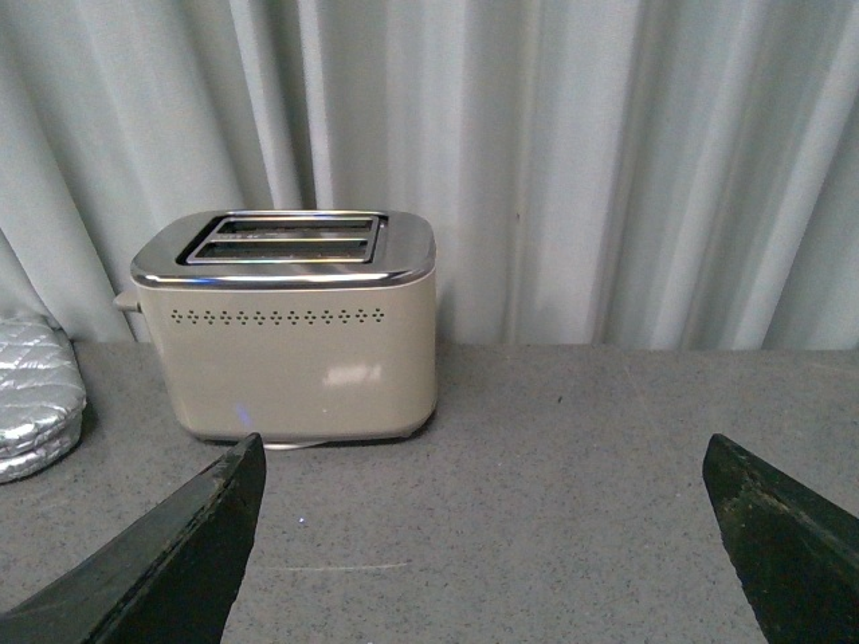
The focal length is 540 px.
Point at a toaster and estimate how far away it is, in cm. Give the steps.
Pixel: (290, 318)
Edges: (148, 328), (434, 328)
Span in the image = 434 - 148 = 286 px
Real span ≈ 23.5 cm
Depth = focal length · real span / span in the image = 540 · 23.5 / 286 = 44.4 cm
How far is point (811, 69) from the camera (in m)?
0.512
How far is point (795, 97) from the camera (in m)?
0.529
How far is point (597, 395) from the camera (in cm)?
57.4
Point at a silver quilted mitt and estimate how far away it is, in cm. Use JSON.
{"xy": [43, 396], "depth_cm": 49.8}
